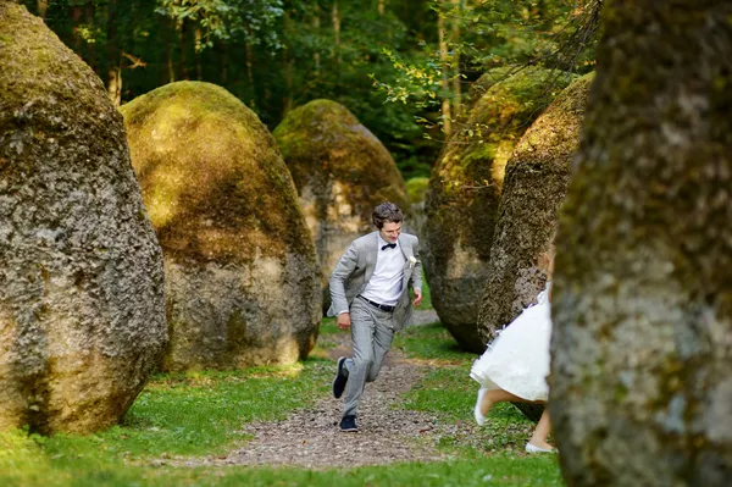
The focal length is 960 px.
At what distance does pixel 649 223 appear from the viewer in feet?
14.2

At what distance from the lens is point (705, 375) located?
13.8ft

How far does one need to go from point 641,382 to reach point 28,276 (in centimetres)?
569

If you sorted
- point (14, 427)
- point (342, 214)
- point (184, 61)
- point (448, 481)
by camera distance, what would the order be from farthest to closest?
point (184, 61)
point (342, 214)
point (14, 427)
point (448, 481)

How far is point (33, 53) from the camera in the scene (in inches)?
344

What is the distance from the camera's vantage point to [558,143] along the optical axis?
34.2ft

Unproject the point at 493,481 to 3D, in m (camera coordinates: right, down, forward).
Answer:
(0.91, 1.71, 6.86)

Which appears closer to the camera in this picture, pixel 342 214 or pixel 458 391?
pixel 458 391

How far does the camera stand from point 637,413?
4.26 meters

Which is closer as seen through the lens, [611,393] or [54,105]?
[611,393]

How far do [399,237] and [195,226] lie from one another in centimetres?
484

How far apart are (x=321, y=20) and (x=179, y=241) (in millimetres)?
26870

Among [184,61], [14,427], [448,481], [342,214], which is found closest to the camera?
[448,481]

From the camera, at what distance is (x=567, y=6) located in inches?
560

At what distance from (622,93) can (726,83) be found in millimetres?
456

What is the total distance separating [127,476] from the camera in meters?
6.83

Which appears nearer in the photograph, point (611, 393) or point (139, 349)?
point (611, 393)

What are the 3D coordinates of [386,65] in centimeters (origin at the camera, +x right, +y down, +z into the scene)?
(80, -709, 3809)

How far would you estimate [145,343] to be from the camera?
9148 millimetres

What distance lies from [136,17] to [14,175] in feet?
59.8

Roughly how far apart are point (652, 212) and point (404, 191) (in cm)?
1843

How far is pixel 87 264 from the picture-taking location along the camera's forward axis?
855 cm

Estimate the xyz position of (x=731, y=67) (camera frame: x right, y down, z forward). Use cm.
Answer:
(165, -79, 431)
